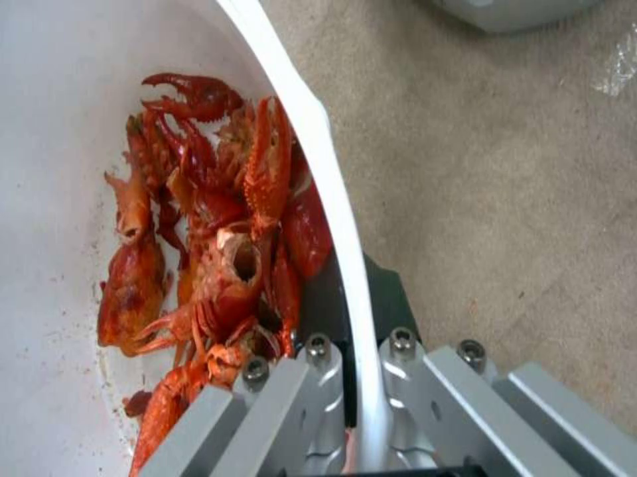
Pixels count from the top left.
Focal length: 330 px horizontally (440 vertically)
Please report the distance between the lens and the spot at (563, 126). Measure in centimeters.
Looks like 57.1 cm.
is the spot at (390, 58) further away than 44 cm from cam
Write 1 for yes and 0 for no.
1
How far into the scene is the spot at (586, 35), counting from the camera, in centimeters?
I'd say 55.2 cm.
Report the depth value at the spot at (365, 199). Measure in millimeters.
Roughly 747 mm from the viewpoint.
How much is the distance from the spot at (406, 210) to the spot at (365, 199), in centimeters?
Around 9.6 cm, point to point.
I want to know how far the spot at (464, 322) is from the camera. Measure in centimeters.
Around 65.4 cm.
